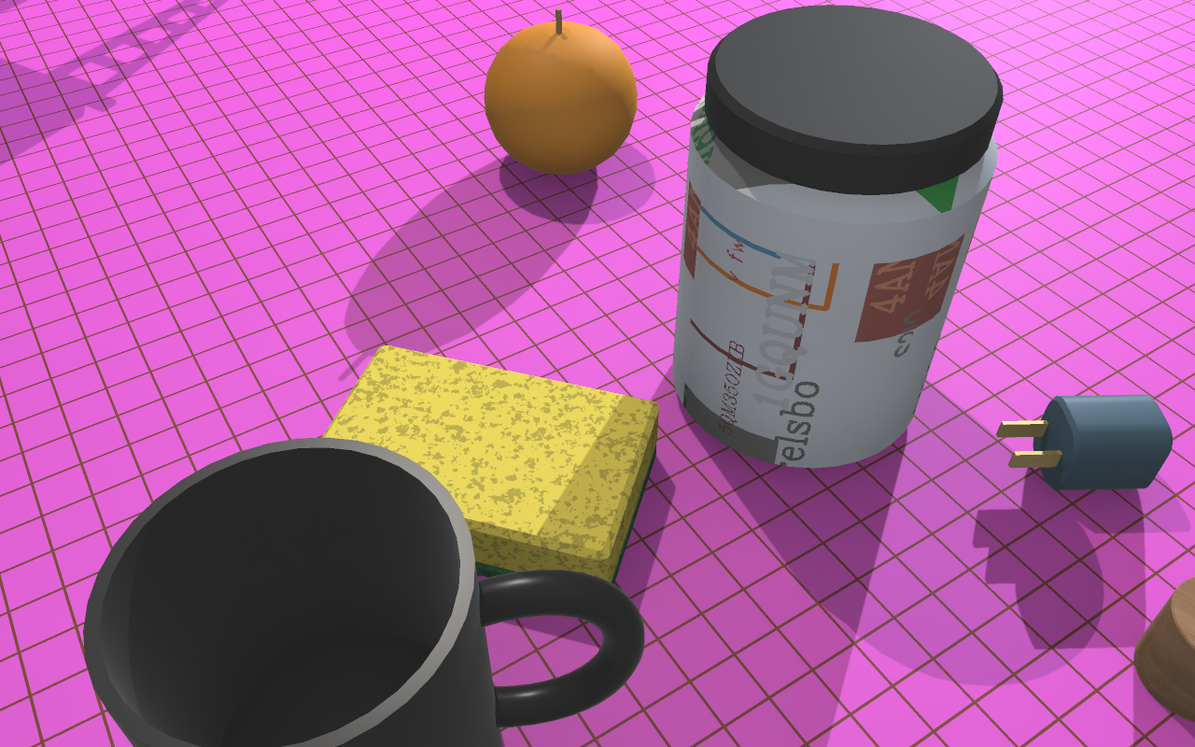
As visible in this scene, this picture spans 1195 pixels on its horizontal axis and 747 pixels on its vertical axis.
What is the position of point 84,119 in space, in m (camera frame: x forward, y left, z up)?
(0.487, 0.245, 0.122)

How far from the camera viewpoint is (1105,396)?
1.056ft

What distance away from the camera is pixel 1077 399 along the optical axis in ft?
1.05

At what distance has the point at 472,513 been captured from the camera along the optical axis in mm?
291

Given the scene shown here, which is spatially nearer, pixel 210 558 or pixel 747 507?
pixel 210 558

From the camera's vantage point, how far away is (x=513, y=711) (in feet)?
0.82

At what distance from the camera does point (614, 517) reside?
29.0cm

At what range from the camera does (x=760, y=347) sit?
0.30 meters

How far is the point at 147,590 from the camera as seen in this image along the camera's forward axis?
221 mm

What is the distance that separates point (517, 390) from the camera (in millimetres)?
325

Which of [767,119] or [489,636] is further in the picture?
[489,636]

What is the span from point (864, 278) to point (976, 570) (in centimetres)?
10.2

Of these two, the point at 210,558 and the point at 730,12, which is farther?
the point at 730,12

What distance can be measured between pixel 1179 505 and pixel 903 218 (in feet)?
0.49

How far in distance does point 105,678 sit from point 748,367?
0.620 ft

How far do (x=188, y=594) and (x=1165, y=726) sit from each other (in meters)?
0.25

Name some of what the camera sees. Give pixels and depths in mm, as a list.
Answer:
- sponge (513, 456): 306 mm
- charger (1095, 442): 310 mm

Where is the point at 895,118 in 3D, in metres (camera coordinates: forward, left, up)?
(0.257, -0.075, 0.065)
